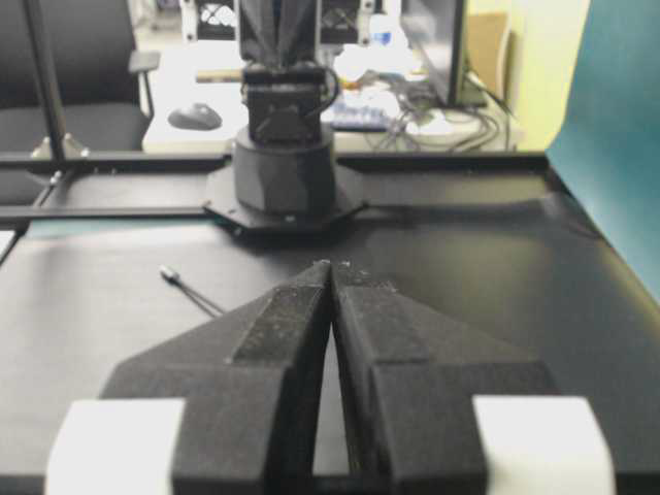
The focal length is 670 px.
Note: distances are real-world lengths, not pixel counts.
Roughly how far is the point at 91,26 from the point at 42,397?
1.55 meters

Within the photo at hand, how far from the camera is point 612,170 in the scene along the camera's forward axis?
2.171 feet

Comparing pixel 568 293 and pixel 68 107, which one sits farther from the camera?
pixel 68 107

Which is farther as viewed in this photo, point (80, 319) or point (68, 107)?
point (68, 107)

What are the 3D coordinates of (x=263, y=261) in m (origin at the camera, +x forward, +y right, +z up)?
(0.638, -0.059, -0.004)

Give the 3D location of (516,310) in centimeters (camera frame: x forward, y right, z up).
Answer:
(57.8, 16.4, -4.7)

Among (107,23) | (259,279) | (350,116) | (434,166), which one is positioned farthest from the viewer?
(107,23)

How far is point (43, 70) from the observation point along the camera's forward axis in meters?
0.78

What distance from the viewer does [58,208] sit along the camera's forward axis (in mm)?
716

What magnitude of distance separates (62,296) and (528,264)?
1.408ft

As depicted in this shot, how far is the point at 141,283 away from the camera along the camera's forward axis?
1.980ft

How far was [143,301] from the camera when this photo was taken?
578 millimetres

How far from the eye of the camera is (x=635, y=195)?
0.62 meters

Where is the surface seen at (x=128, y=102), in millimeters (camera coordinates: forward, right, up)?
(1917, -565, 442)

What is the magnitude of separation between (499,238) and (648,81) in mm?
198

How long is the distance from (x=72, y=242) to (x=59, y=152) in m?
0.22

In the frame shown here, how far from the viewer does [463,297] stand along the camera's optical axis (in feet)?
1.95

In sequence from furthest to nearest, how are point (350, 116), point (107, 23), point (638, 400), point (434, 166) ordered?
point (107, 23)
point (350, 116)
point (434, 166)
point (638, 400)

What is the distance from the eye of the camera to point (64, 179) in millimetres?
788

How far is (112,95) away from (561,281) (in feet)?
5.21

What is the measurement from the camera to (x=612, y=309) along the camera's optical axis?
1.912ft

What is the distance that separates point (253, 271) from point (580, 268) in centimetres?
31.1
